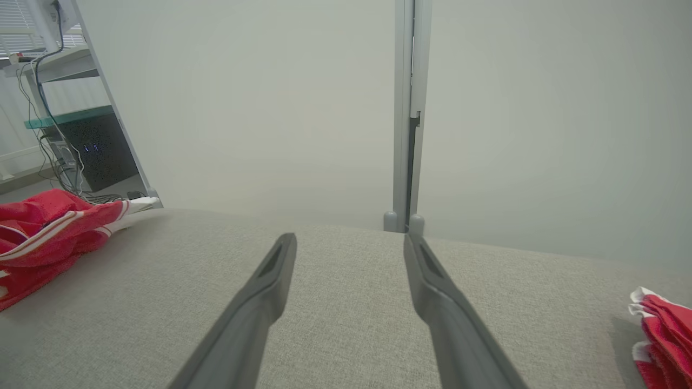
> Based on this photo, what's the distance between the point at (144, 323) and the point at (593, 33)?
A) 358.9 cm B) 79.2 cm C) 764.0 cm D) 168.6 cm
B
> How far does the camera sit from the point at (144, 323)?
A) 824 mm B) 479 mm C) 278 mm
C
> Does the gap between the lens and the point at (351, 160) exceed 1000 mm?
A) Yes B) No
B
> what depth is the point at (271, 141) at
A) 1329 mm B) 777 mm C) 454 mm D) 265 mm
B
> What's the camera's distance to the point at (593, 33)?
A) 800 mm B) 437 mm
B
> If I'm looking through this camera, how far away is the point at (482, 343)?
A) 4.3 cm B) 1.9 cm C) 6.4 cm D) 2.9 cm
C
